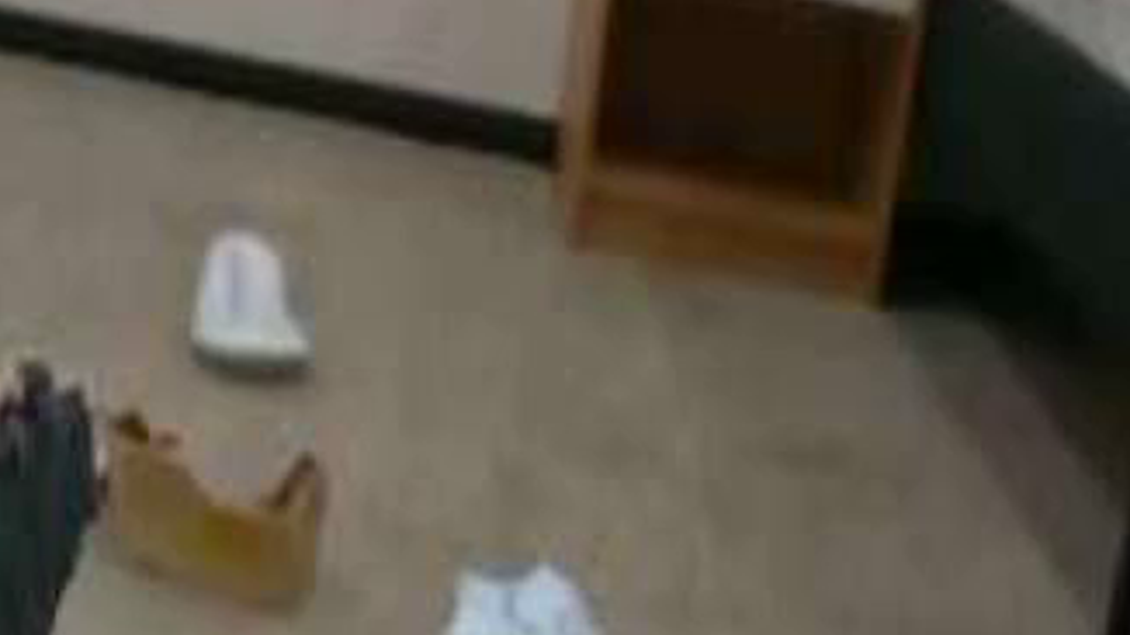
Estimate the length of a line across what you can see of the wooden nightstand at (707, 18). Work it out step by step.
True size ≈ 42.3 cm
Endpoints: (577, 1), (917, 47)
Size in pixels = sqrt((917 - 577)^2 + (47 - 1)^2) = 343 px
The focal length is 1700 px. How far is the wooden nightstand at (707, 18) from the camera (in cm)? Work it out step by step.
Distance = focal length * true size / size in pixels = 1700 * 42.3 / 343 = 209.7 cm
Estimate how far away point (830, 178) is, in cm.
215.5
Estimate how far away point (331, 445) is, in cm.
146.0
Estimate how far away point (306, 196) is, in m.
2.028
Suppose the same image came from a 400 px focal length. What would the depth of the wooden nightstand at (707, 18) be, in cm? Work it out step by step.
Distance = focal length * true size / size in pixels = 400 * 42.3 / 343 = 49.3 cm
